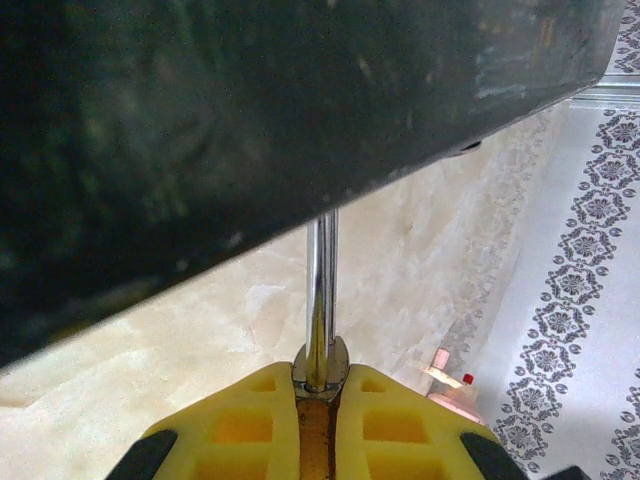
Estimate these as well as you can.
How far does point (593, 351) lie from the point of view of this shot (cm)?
It's 54.8 centimetres away.
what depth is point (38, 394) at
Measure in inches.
Close to 4.0 inches.
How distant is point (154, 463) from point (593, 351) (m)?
Around 0.657 metres, point to point.
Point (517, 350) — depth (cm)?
Around 59.9 centimetres.
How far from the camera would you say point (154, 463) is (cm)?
5.6 centimetres from the camera.
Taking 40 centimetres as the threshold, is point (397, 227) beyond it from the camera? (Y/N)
N
